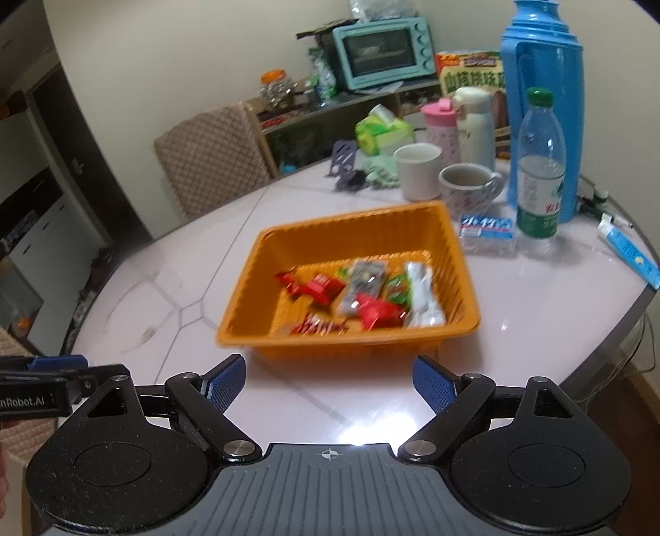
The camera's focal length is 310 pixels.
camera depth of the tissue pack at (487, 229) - 385mm
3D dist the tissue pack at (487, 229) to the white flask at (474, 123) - 193mm
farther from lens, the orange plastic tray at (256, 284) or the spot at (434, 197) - the spot at (434, 197)
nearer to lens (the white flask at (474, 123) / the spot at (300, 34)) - the white flask at (474, 123)
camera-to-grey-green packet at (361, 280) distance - 384mm
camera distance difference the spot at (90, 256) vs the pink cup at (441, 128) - 1935mm
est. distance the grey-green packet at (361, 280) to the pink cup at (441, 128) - 348mm
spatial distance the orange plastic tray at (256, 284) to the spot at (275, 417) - 176mm
